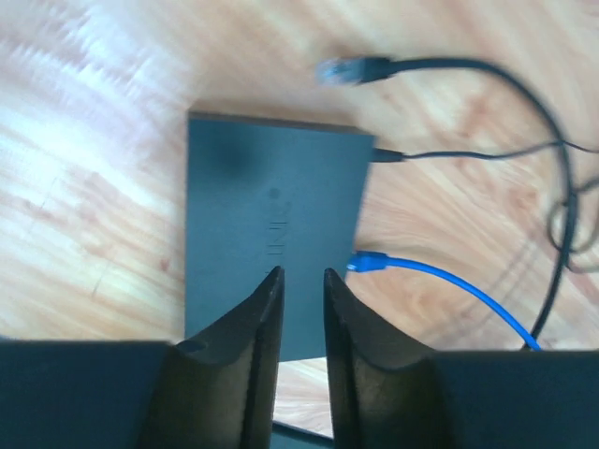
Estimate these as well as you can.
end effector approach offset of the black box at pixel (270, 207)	0.056 meters
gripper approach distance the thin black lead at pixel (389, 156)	0.091 meters
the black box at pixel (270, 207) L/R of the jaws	left
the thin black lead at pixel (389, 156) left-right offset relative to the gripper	right: 0.050 meters
